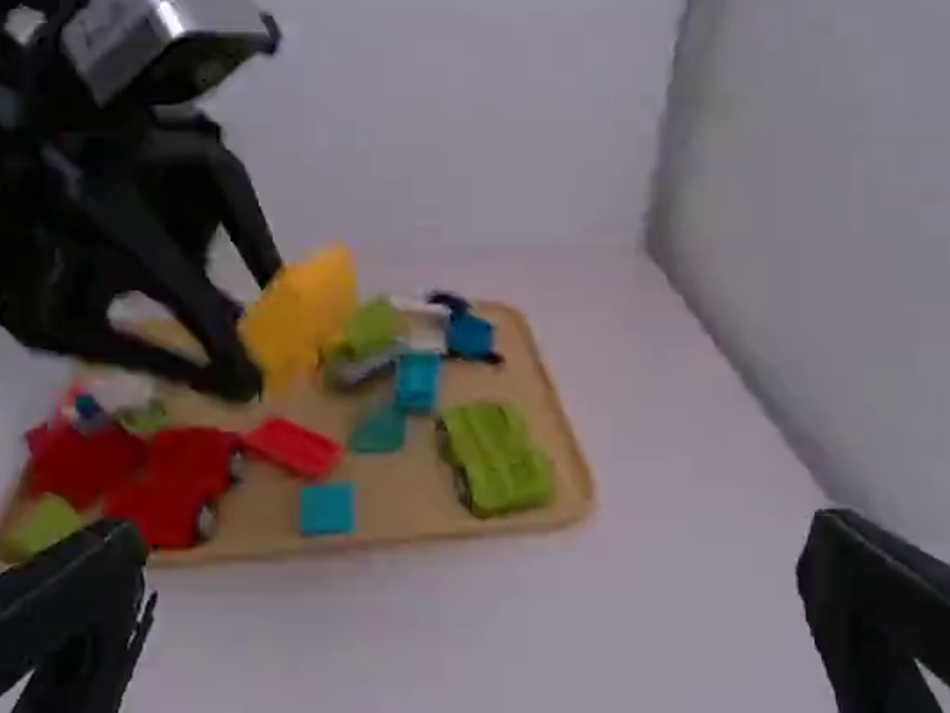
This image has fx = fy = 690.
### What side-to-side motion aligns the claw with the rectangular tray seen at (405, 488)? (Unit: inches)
1.9 in left

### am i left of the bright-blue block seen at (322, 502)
no

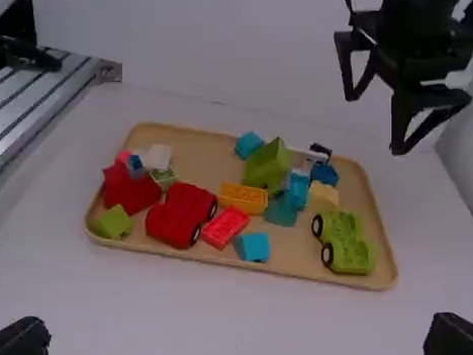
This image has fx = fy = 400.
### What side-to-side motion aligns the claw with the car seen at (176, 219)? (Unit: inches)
2.8 in left

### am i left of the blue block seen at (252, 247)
yes

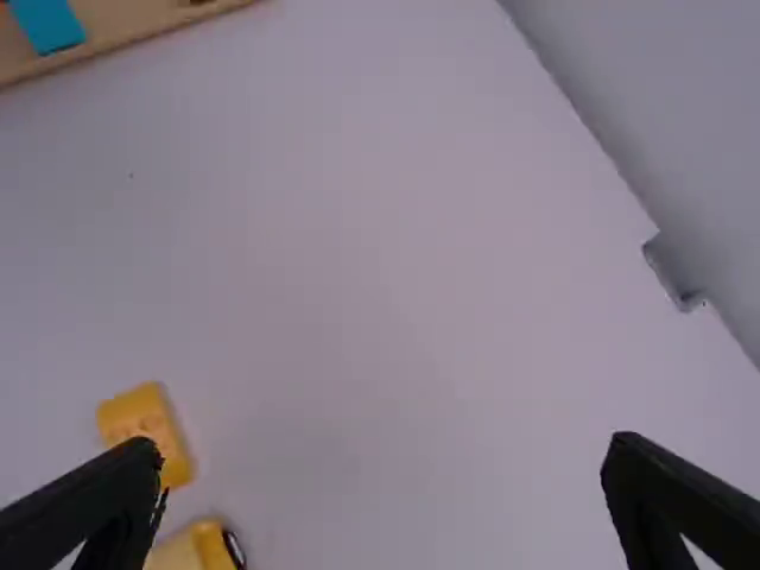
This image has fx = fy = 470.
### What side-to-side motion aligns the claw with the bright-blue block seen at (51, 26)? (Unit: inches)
8.3 in left

